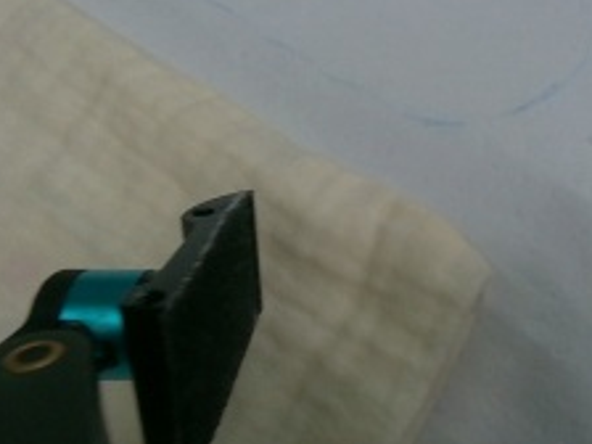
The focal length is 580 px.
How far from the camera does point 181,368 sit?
0.069 m

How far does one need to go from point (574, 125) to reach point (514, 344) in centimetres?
5.3

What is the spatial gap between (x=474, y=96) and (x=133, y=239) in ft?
0.268

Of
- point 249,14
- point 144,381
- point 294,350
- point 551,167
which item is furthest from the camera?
point 249,14

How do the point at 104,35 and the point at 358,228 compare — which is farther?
the point at 104,35

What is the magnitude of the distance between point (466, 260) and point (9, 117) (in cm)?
11.0

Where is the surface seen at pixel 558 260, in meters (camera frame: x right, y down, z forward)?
(0.054, 0.008, 0.113)

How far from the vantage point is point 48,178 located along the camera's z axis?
13.6 centimetres

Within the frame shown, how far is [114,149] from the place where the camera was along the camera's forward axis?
137 mm

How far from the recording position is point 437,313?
107 millimetres

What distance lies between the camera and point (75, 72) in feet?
0.478

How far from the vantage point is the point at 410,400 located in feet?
0.344

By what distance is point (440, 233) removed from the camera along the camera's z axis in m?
0.109

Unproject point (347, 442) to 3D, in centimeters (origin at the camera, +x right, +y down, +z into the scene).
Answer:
(1.0, 4.0, 10.4)

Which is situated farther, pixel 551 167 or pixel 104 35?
pixel 104 35

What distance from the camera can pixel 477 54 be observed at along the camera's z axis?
0.134 meters

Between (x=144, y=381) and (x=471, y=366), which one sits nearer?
(x=144, y=381)

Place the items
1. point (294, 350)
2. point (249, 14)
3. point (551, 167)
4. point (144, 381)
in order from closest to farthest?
point (144, 381) < point (294, 350) < point (551, 167) < point (249, 14)

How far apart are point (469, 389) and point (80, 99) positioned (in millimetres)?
109

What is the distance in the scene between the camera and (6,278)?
5.04 inches

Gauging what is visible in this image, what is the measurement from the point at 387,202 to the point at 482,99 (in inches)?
1.64

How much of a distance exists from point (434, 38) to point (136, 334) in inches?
4.12

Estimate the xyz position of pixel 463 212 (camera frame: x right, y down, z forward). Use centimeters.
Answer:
(3.6, -0.2, 12.0)
